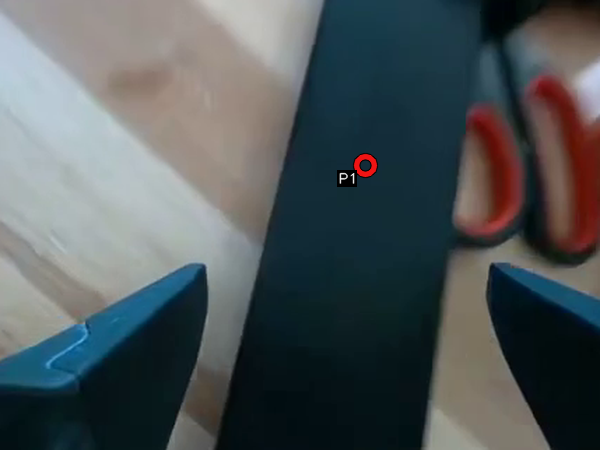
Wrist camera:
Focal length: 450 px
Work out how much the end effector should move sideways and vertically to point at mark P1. Relative to where the gripper currently aims, mark P1 lies 6 mm right and 21 mm up.
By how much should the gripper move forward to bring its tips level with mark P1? In the gripper's forward direction, the gap from the tips to mark P1 measures 33 mm.
